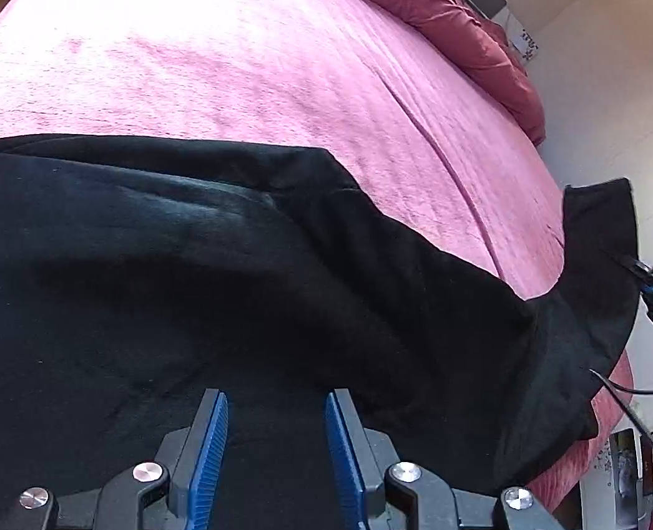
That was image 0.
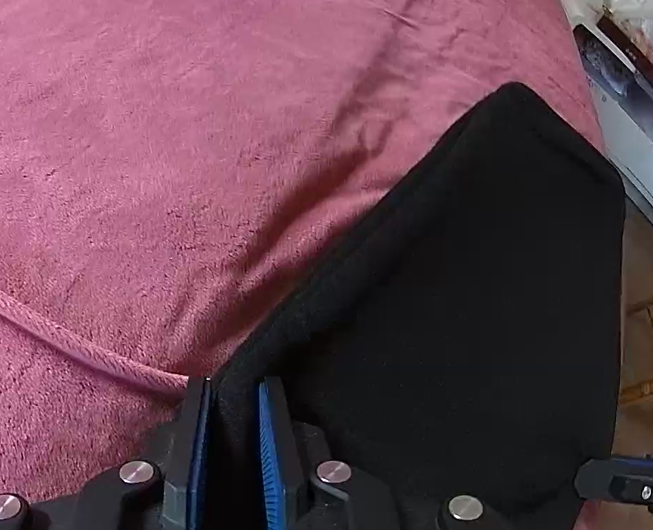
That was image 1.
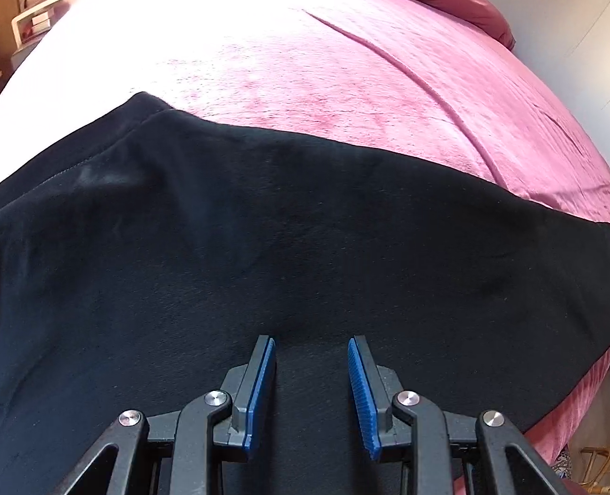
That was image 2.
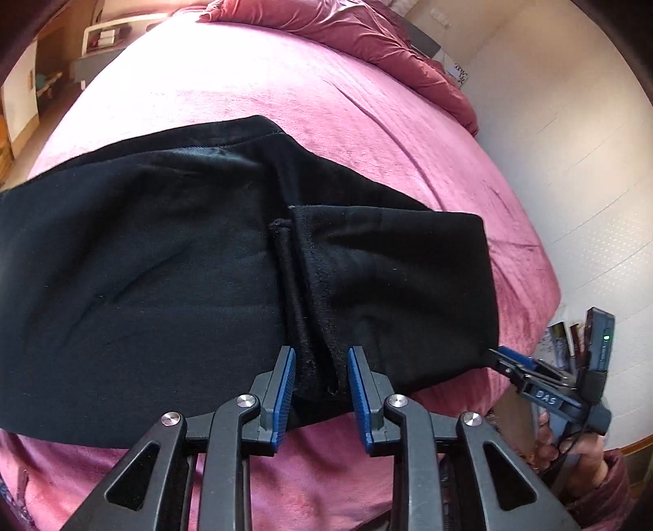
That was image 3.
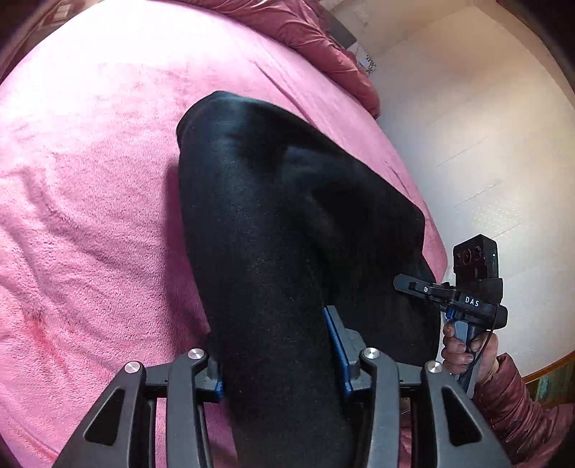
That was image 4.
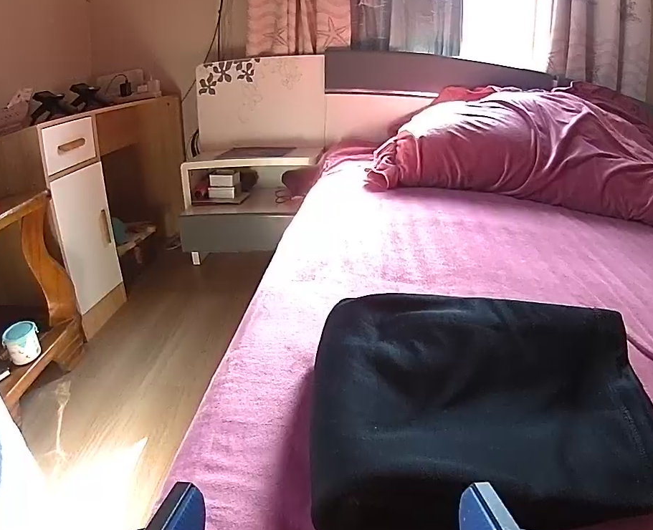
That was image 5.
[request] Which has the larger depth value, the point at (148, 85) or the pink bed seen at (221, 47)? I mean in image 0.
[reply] the pink bed seen at (221, 47)
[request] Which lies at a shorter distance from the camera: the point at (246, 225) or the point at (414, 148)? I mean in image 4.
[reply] the point at (246, 225)
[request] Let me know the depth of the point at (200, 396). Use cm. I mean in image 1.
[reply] approx. 9.8 cm
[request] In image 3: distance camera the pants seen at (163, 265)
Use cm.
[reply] approx. 14.4 cm
